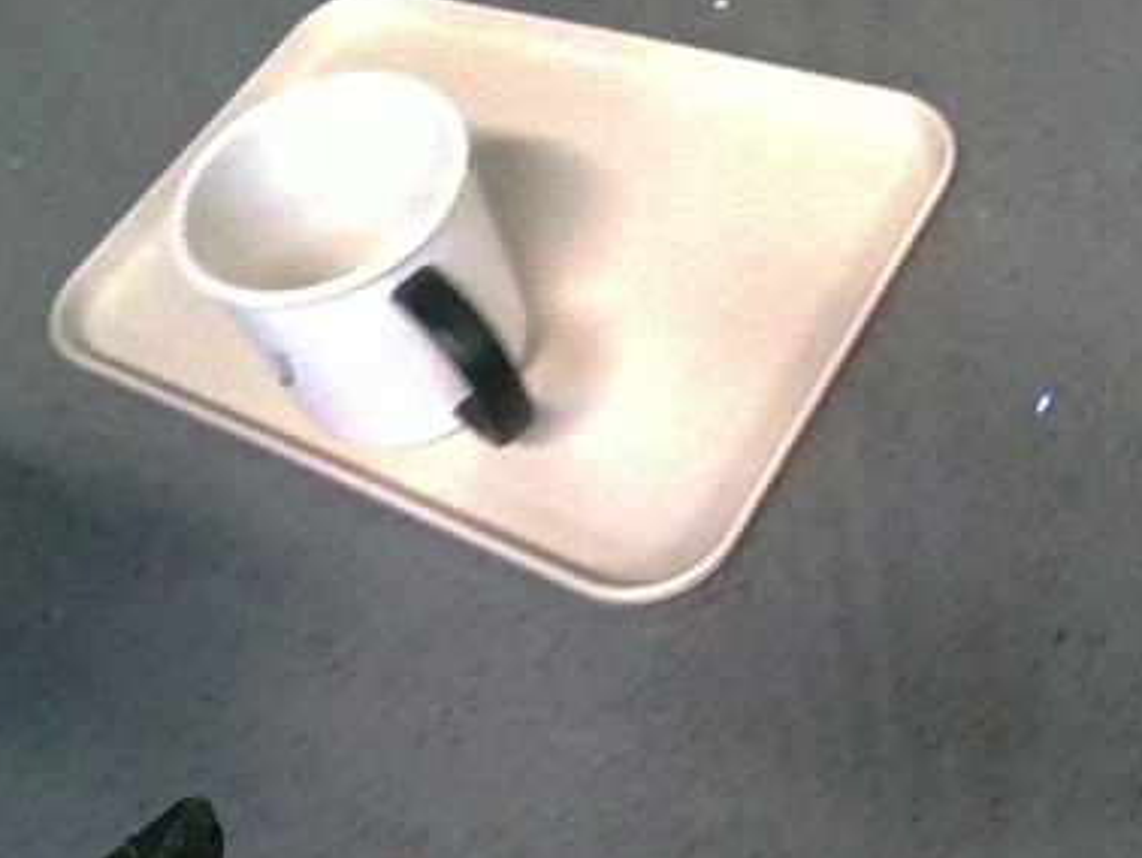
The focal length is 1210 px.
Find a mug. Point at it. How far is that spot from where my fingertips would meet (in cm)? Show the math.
Where the fingertips would meet: pixel (717, 840), depth ≈ 10.0 cm
Mug: pixel (330, 216), depth ≈ 40.0 cm
Ahead = object depth − fingertip depth = 40.0 − 10.0 = 30.0 cm
Right of the fingertips ≈ -10.5 cm
Down from the fingertips ≈ -14.1 cm
Total distance = √(ahead² + right² + down²) = √(30.0² + (-10.5)² + (-14.1)²) = 34.8 cm
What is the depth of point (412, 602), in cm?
38.7
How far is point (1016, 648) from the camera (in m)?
0.339
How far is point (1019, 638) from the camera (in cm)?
34.0
